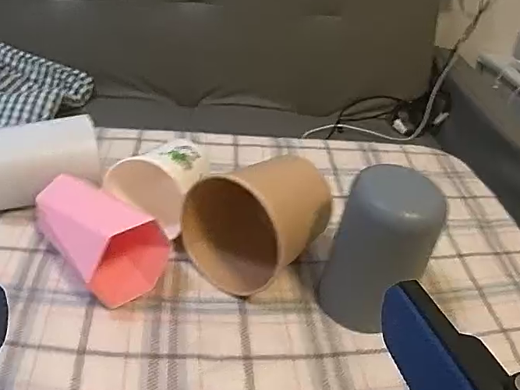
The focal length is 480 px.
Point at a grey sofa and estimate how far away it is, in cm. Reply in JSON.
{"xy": [196, 22], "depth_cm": 104.1}
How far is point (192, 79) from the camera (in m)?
1.083
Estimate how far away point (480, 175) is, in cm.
83.2
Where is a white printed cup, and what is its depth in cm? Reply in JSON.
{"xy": [155, 178], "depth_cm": 35.9}
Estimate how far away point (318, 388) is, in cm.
26.3
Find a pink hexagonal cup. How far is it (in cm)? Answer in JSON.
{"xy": [100, 243], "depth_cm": 28.7}
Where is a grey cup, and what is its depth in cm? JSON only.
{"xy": [381, 243], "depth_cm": 27.2}
